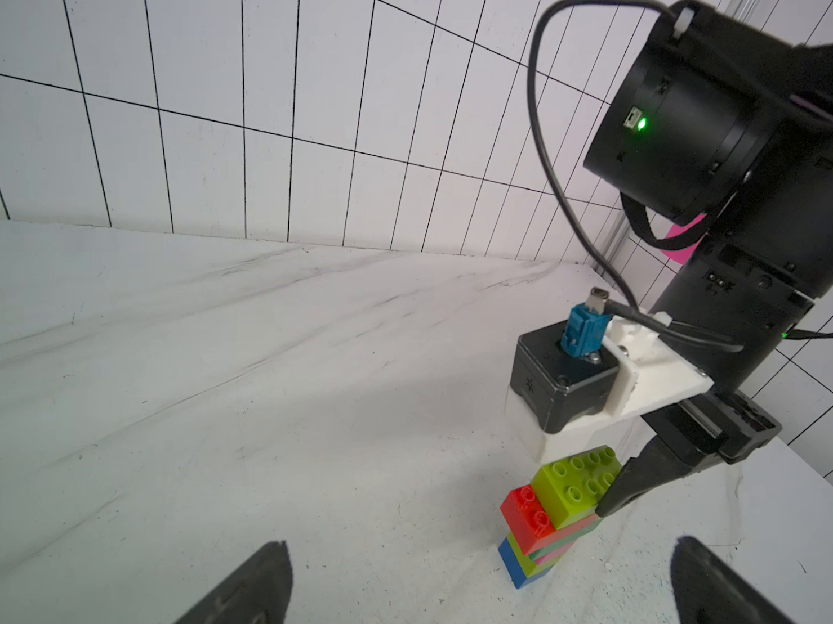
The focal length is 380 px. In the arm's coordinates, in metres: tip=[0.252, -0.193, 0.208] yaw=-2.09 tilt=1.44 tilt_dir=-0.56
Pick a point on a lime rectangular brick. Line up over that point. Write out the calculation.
Lime rectangular brick: at (571, 481)
Where the gripper would land: below the image
Error right in the image ~ 0.092 m
Error up in the image ~ 0.094 m
Image right, in the arm's axes = (cos(yaw), sin(yaw)) = (cos(-2.09), sin(-2.09)) = (-0.496, -0.868)
Image up, in the arm's axes = (-sin(yaw), cos(yaw)) = (0.868, -0.496)
Move = error right * image right + error up * image up = 0.092 * (-0.496, -0.868) + 0.094 * (0.868, -0.496) = (0.036, -0.126) m
New position = tip + move = (0.252, -0.193) + (0.036, -0.126) = (0.288, -0.319) m
Distance to move = sqrt(0.036**2 + (-0.126)**2) = 0.131 m
Lined up to begin with (within 0.02 m)? 0.131 >= 0.02, so no
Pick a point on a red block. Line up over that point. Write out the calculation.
Red block: at (533, 530)
Where the gripper would land: below the image
Error right in the image ~ 0.077 m
Error up in the image ~ 0.075 m
Image right, in the arm's axes = (cos(yaw), sin(yaw)) = (cos(-2.09), sin(-2.09)) = (-0.496, -0.868)
Image up, in the arm's axes = (-sin(yaw), cos(yaw)) = (0.868, -0.496)
Move = error right * image right + error up * image up = 0.077 * (-0.496, -0.868) + 0.075 * (0.868, -0.496) = (0.027, -0.104) m
New position = tip + move = (0.252, -0.193) + (0.027, -0.104) = (0.279, -0.297) m
Distance to move = sqrt(0.027**2 + (-0.104)**2) = 0.107 m
Lined up to begin with (within 0.02 m)? 0.107 >= 0.02, so no
